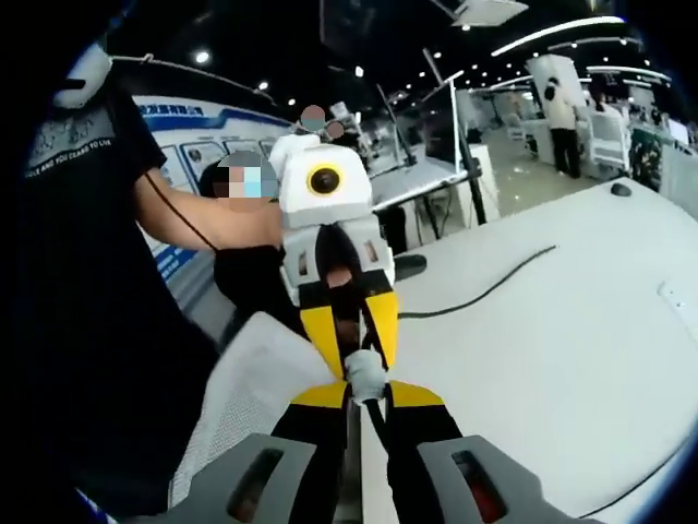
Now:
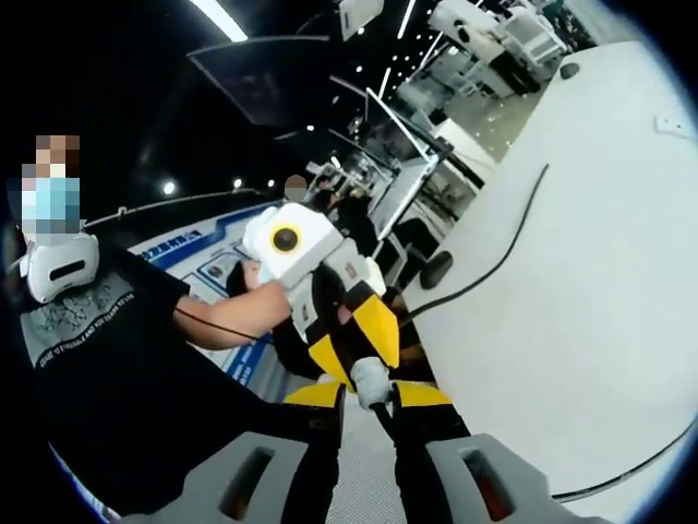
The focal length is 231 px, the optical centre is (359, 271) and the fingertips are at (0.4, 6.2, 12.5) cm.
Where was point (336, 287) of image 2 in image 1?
[349, 259]
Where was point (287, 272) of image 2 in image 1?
[300, 211]
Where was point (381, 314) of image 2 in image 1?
[392, 314]
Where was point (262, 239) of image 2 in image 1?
[299, 167]
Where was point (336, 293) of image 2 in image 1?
[347, 264]
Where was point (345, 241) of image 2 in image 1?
[371, 217]
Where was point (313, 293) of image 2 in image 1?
[317, 248]
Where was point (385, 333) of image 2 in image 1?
[391, 333]
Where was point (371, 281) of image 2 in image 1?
[389, 273]
